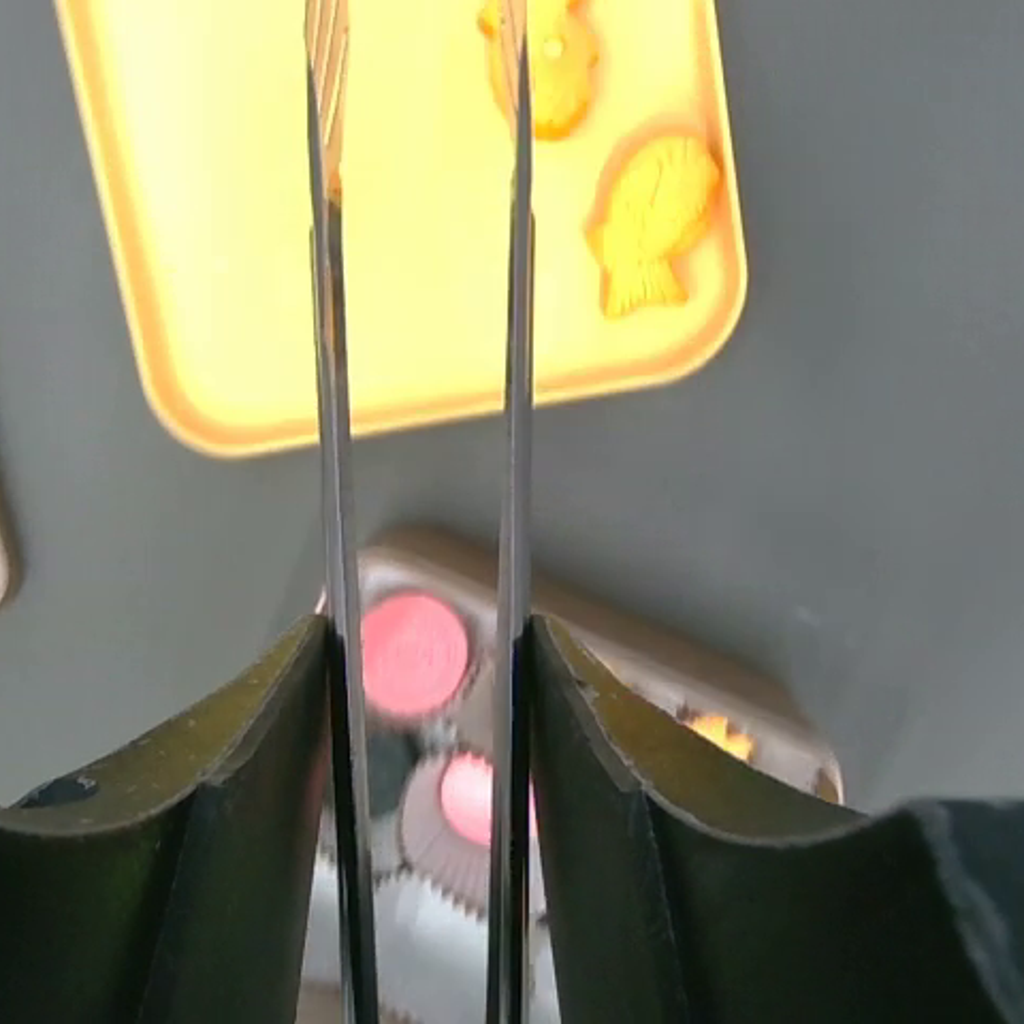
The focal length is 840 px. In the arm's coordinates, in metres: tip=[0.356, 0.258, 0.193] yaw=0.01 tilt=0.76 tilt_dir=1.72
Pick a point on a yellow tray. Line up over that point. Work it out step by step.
Yellow tray: at (186, 84)
Spot straight below the gripper: (495, 518)
Gap right in the picture ~ -0.114 m
Gap up in the picture ~ 0.159 m
Picture right, in the arm's axes = (cos(yaw), sin(yaw)) = (cos(0.01), sin(0.01)) = (1.000, 0.010)
Picture up, in the arm's axes = (-sin(yaw), cos(yaw)) = (-0.010, 1.000)
Move = gap right * picture right + gap up * picture up = -0.114 * (1.000, 0.010) + 0.159 * (-0.010, 1.000) = (-0.116, 0.158) m
Target = tip + move = (0.356, 0.258) + (-0.116, 0.158) = (0.240, 0.416) m
Length of the move = sqrt((-0.116)**2 + 0.158**2) = 0.196 m
Lined up before moving (within 0.02 m)? 0.196 >= 0.02, so no
